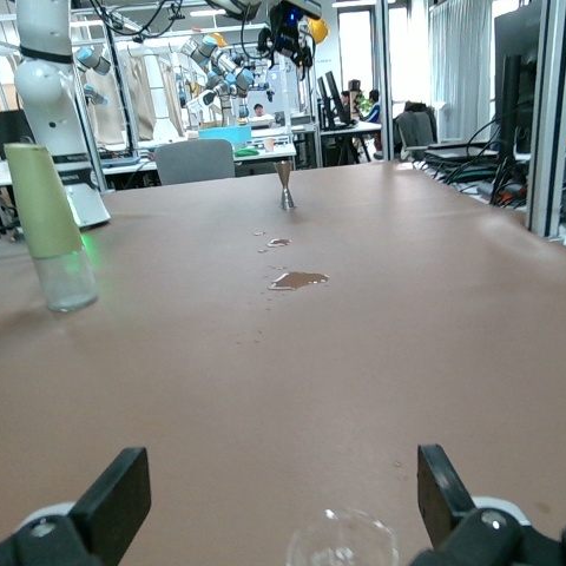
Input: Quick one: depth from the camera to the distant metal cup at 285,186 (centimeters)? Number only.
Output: 123.5
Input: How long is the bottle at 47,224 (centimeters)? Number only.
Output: 23.6
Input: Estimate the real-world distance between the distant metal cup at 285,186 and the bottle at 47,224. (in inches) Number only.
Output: 27.6
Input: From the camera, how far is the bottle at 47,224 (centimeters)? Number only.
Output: 62.2
